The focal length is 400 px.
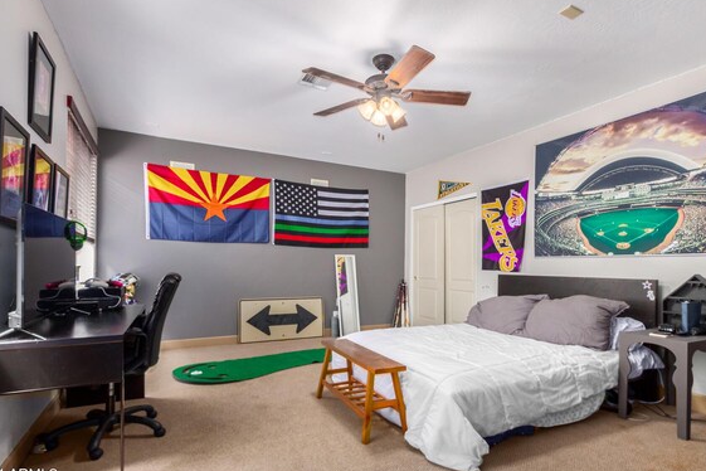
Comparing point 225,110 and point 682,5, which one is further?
point 225,110

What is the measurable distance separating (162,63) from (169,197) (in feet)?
7.49

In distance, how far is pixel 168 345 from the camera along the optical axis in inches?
196

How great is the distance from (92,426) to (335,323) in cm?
352

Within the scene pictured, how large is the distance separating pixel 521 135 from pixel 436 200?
1704mm

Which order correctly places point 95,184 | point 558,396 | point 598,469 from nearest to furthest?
point 598,469
point 558,396
point 95,184

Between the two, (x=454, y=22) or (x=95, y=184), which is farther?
(x=95, y=184)

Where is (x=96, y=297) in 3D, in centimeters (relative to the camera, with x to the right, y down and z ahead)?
(-172, 42, 278)

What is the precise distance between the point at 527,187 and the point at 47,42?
424 cm

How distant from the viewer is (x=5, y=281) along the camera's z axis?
2.06 m

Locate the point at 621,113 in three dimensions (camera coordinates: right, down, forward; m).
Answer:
(2.41, -1.09, 3.44)

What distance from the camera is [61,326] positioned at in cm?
216

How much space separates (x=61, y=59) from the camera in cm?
294

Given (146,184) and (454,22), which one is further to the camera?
(146,184)

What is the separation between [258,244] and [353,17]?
3.71 meters

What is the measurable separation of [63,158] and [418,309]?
4.78 metres

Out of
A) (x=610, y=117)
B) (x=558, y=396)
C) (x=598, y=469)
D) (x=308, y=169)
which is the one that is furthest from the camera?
(x=308, y=169)

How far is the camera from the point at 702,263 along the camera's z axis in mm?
2885

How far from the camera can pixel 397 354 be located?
2870 mm

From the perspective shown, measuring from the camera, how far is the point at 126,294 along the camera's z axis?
4258 millimetres

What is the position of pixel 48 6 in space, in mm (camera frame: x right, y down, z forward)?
(-1830, -1380, 2478)

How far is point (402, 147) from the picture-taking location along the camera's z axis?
520 cm

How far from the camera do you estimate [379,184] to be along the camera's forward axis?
21.2 ft
